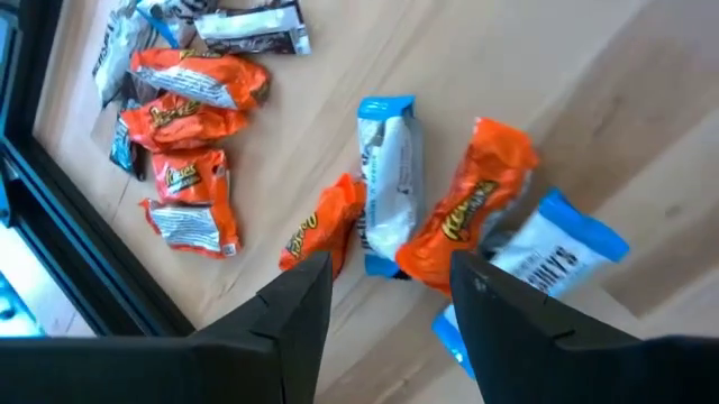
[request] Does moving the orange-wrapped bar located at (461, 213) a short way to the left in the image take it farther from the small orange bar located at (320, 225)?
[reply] no
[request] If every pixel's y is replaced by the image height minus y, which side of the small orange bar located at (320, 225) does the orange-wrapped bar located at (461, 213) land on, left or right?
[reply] right
